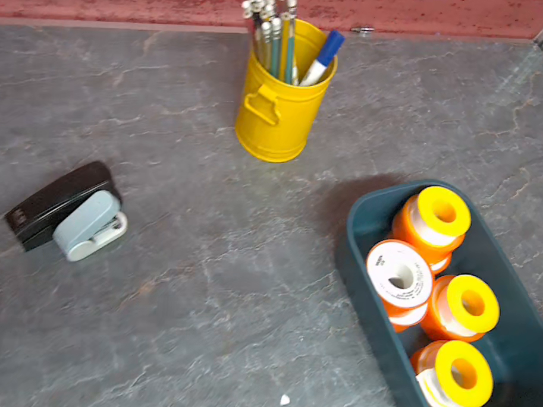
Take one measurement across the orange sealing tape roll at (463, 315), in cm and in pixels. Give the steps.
Physical span ≈ 6.2 cm
Edges: (459, 340), (462, 275)
Apparent span = √((462 − 459)² + (340 − 275)²) = 65 px
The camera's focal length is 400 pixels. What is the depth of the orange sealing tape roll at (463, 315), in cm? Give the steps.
Distance = focal length × physical span / apparent span = 400 × 6.2 / 65 = 38.2 cm
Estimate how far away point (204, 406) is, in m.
0.362
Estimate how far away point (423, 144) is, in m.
0.560
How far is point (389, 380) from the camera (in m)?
0.397
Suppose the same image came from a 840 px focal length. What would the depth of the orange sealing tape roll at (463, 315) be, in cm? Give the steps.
Distance = focal length × physical span / apparent span = 840 × 6.2 / 65 = 80.1 cm
